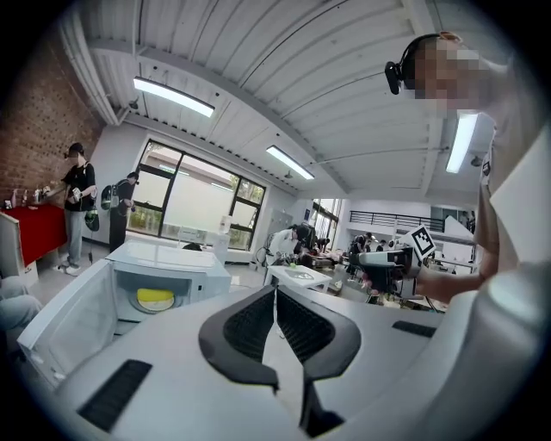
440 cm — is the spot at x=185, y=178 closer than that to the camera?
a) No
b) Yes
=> b)
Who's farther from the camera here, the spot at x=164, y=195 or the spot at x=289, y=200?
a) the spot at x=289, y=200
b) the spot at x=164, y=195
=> a)
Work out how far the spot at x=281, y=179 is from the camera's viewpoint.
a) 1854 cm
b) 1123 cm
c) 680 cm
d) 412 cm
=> d)
